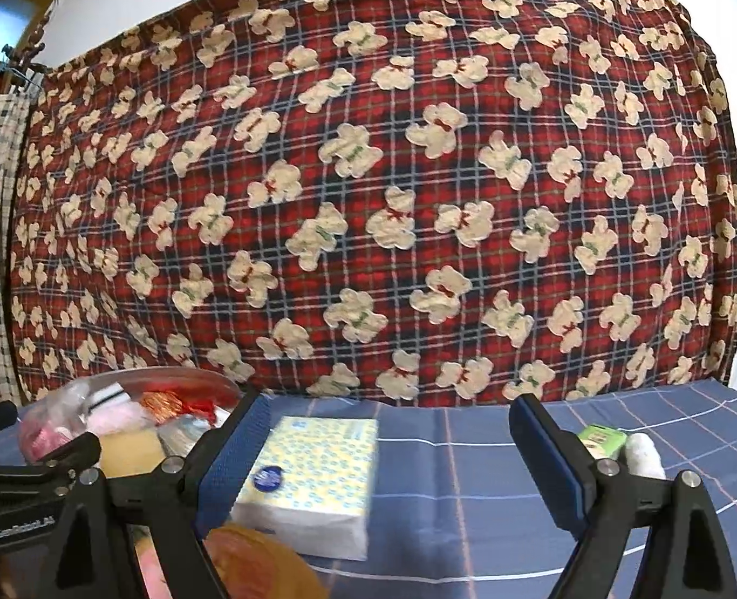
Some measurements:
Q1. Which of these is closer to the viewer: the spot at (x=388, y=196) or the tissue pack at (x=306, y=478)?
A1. tissue pack at (x=306, y=478)

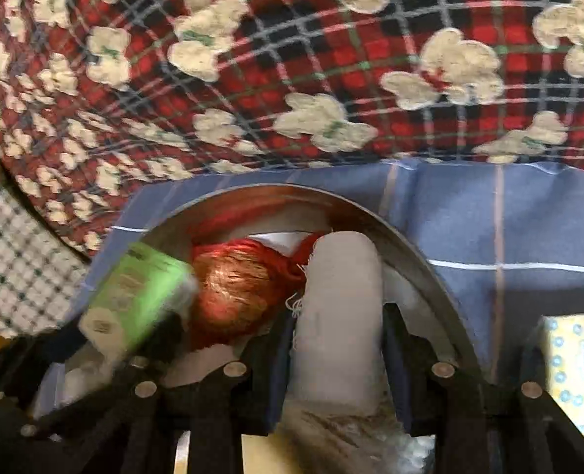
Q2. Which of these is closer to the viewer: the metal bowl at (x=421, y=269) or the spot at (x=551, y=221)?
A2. metal bowl at (x=421, y=269)

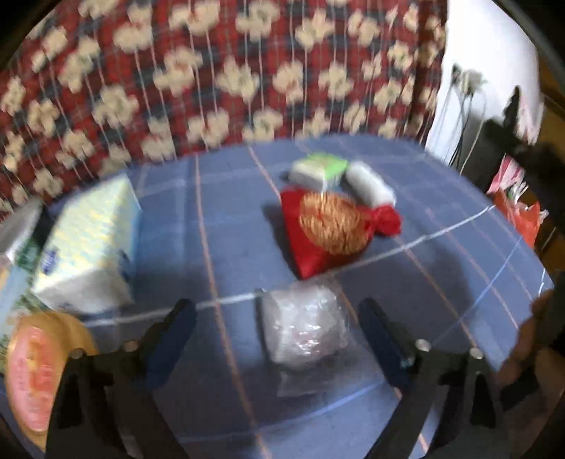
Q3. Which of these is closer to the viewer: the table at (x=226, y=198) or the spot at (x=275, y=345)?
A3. spot at (x=275, y=345)

